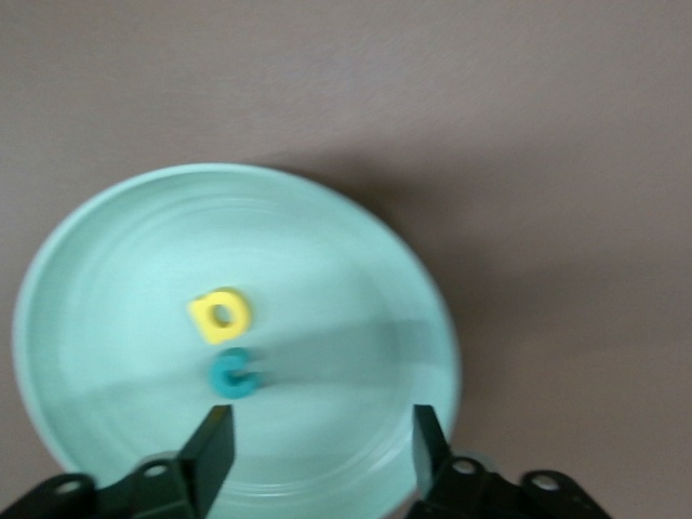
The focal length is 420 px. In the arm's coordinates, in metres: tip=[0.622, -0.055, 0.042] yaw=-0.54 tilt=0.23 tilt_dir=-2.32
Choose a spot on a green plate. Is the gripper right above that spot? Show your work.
Green plate: pixel (349, 345)
Spot straight below the gripper: (332, 363)
Gap right in the image ≈ 0.009 m
Gap up in the image ≈ 0.010 m
Image right, in the arm's axes = (cos(yaw), sin(yaw)) = (cos(-0.54), sin(-0.54)) = (0.858, -0.514)
Image up, in the arm's axes = (-sin(yaw), cos(yaw)) = (0.514, 0.858)
Move = gap right · image right + gap up · image up = 0.009 · (0.858, -0.514) + 0.010 · (0.514, 0.858) = (0.013, 0.004) m
Goal = tip + move = (0.622, -0.055) + (0.013, 0.004) = (0.635, -0.051) m
Length of the move = √(0.013² + 0.004²) = 0.014 m
Lined up (within 0.02 m)? 0.014 < 0.02, so yes
